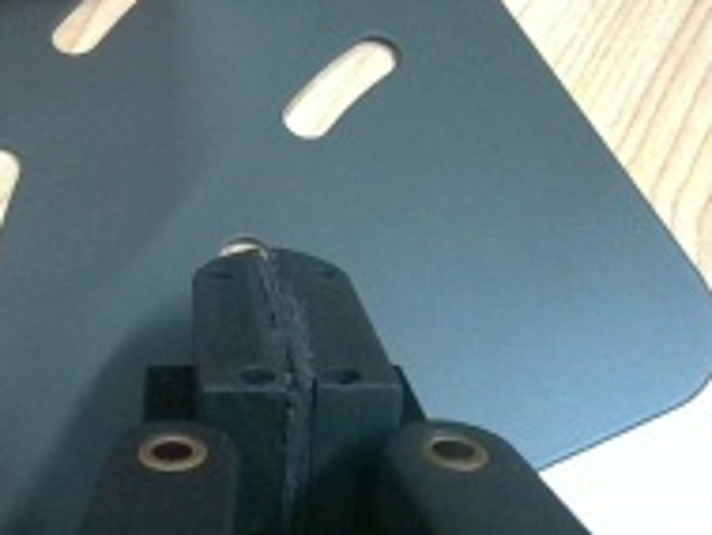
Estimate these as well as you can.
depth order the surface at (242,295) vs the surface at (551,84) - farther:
the surface at (551,84)
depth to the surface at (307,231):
12.4 centimeters
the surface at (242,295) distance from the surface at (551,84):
8.6 centimeters
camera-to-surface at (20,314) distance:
10.7 centimeters
